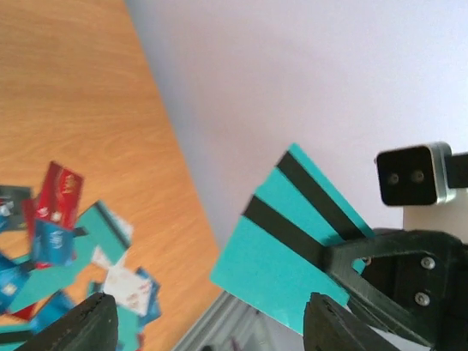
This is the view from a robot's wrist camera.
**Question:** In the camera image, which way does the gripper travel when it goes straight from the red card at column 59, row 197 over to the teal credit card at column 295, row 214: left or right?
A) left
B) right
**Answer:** B

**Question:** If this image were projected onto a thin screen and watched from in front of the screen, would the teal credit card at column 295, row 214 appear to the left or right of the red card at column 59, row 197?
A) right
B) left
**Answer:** A

